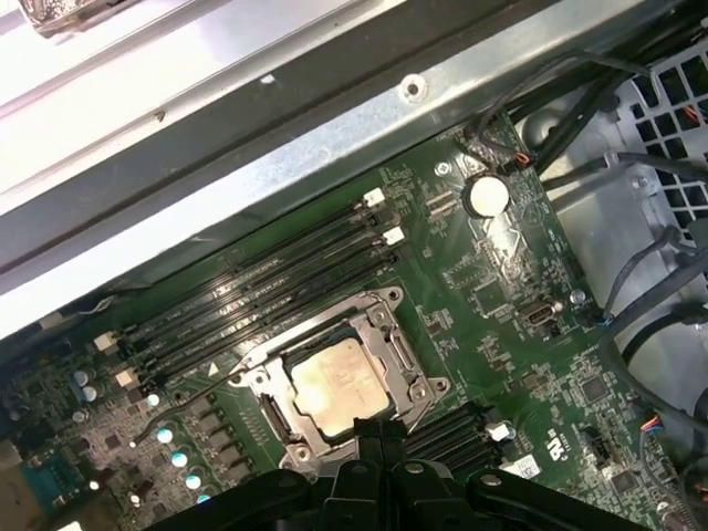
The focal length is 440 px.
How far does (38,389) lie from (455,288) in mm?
229

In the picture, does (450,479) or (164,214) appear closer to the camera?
(164,214)

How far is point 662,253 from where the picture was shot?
10.04 inches

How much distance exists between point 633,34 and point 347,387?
235 millimetres

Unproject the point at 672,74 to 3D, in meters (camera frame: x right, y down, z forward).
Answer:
(0.149, -0.092, 0.202)

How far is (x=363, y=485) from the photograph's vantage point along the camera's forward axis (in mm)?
104

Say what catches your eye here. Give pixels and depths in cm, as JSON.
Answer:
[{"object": "socket", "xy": [337, 387], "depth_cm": 22.9}, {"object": "green motherboard", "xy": [498, 288], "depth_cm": 23.7}]

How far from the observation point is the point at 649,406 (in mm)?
242

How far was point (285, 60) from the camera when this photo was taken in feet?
0.253

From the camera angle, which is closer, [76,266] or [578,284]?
[76,266]

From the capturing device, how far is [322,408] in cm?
23.0

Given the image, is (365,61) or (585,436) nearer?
(365,61)

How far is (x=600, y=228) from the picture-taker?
25.1cm

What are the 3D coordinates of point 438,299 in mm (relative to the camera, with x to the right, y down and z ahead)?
(46, 15, 236)

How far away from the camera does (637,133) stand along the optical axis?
9.43 inches

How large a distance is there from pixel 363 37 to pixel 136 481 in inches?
10.02

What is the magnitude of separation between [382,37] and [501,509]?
106mm

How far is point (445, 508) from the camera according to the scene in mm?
93
